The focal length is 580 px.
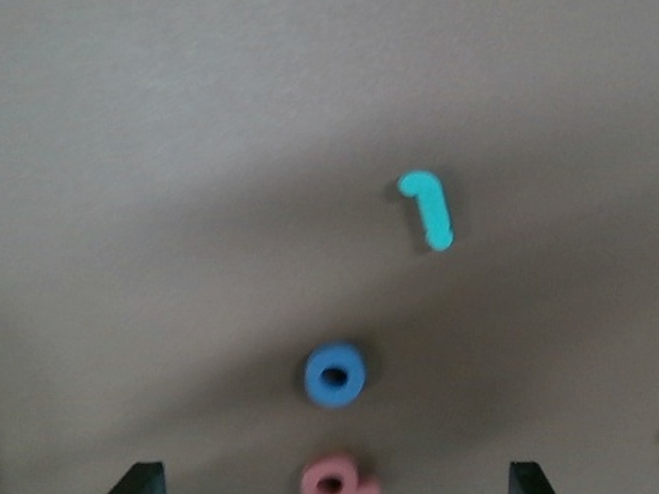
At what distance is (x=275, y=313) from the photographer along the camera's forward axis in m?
0.239

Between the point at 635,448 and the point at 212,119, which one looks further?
the point at 635,448

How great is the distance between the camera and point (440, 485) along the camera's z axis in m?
0.258

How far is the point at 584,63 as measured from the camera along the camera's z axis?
0.225 meters

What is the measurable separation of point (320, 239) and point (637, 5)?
156mm

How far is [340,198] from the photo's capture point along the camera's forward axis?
0.231 m

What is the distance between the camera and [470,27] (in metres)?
0.221

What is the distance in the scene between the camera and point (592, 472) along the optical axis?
26.0 cm

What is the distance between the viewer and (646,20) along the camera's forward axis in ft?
0.729

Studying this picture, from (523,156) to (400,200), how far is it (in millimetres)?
53

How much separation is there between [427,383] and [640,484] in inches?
4.70

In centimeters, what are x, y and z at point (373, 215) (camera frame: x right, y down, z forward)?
(1.8, -1.3, 23.3)

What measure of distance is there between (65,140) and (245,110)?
0.220 ft

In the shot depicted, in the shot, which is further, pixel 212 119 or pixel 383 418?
pixel 383 418

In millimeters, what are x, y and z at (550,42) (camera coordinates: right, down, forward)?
(87, -80, 223)

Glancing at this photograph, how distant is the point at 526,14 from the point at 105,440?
24.1 centimetres

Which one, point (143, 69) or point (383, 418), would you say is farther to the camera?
point (383, 418)

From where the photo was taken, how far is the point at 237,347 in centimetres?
24.2

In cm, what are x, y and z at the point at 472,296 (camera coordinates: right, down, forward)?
(6.0, 2.1, 24.2)

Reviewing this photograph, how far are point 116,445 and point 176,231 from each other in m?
0.094

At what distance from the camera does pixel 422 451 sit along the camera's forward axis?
10.02 inches
